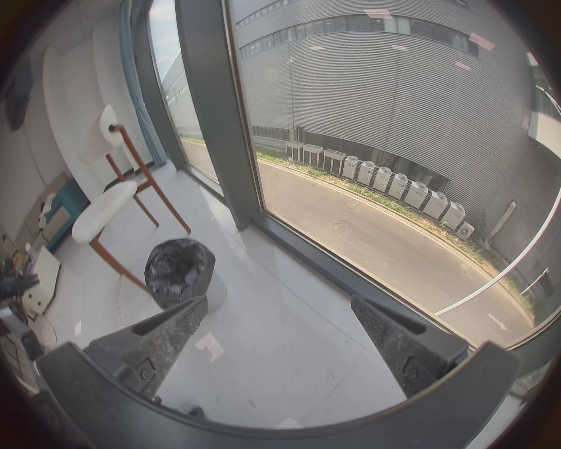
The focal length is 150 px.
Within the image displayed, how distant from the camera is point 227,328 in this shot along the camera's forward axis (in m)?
0.492

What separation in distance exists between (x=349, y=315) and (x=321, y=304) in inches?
4.62

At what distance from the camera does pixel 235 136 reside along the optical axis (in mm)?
527

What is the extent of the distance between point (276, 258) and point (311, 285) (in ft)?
0.660

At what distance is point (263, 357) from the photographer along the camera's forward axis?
416mm

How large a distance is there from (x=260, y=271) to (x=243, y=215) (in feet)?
0.978

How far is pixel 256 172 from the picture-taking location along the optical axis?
2.233ft

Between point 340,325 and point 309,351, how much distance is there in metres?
0.143

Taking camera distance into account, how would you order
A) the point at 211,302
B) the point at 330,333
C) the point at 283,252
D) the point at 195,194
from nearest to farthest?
the point at 330,333, the point at 211,302, the point at 283,252, the point at 195,194

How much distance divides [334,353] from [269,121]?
825 mm

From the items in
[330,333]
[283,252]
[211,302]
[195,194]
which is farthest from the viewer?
[195,194]

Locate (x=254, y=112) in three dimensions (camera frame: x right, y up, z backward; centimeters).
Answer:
(-9.4, 41.6, -47.5)

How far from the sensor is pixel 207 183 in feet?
3.869

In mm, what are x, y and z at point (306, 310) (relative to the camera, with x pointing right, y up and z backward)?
(101, -320, -518)

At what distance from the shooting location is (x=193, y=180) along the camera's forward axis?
1.361 meters

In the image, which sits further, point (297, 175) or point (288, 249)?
point (288, 249)

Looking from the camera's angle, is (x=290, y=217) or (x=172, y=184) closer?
(x=290, y=217)

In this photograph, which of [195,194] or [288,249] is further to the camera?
[195,194]

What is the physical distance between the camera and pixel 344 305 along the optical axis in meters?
0.512

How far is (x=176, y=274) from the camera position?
44.9cm

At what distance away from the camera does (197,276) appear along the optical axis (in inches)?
15.26

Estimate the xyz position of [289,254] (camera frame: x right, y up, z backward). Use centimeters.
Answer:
(4.6, -13.4, -69.9)

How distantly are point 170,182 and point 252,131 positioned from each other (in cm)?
139.5
